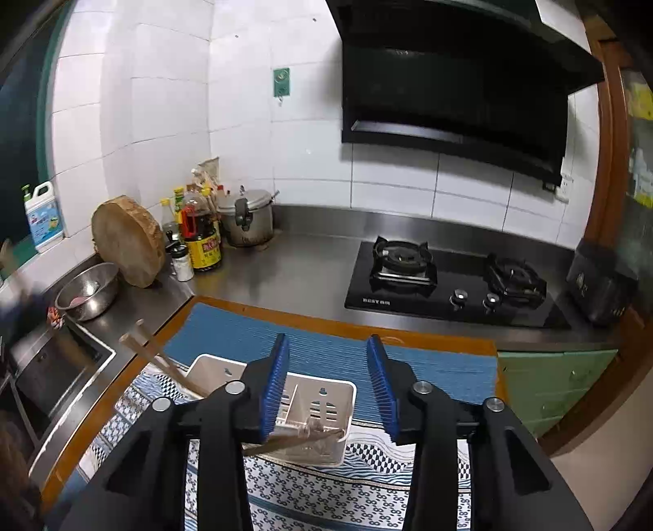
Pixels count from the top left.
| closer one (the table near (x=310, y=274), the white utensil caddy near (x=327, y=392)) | white utensil caddy |
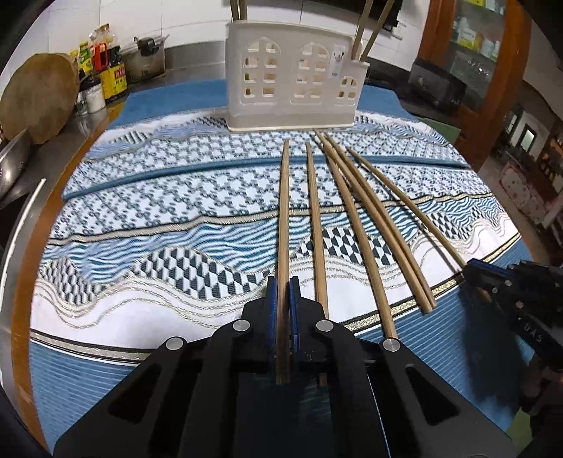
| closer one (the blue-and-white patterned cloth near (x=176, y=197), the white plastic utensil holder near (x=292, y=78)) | blue-and-white patterned cloth |
